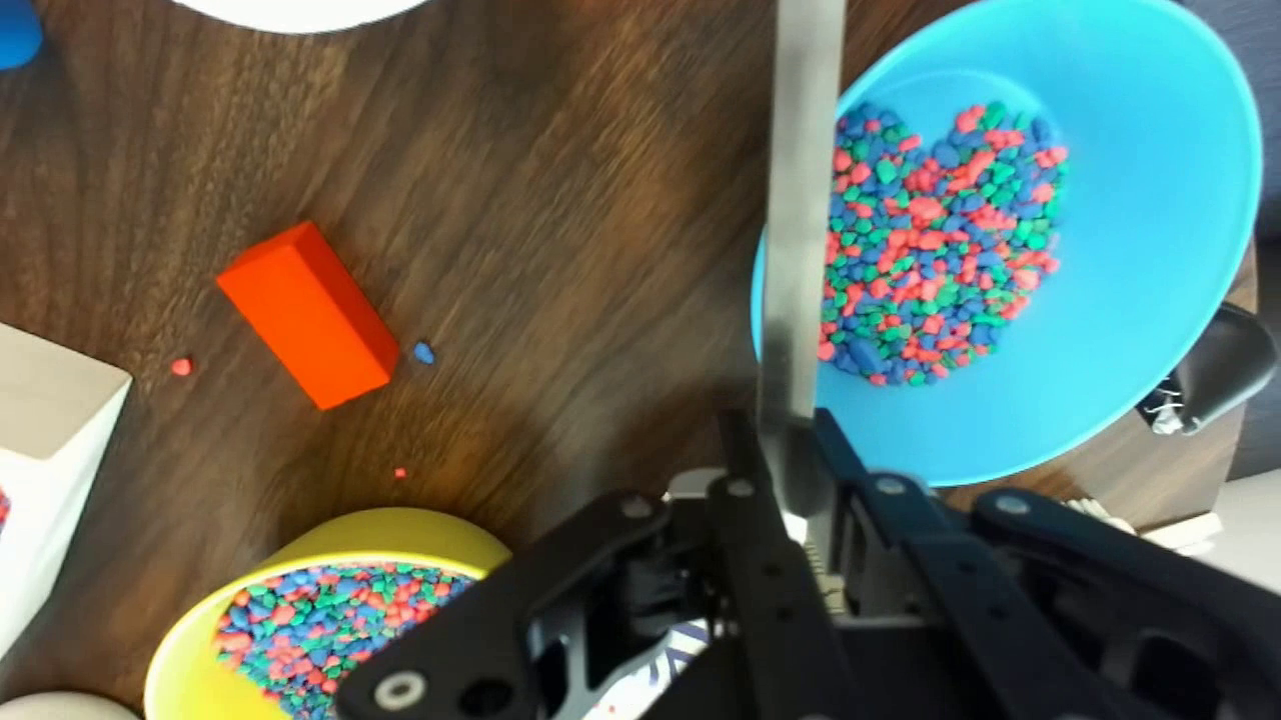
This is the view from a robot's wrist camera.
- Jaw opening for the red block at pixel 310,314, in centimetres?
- 3.7 centimetres
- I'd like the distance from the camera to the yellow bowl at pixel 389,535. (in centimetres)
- 27.3 centimetres
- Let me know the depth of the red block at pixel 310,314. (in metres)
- 0.252 metres
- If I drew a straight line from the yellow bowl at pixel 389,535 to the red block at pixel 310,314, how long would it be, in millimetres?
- 86 millimetres
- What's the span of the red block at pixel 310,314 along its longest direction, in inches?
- 2.4 inches
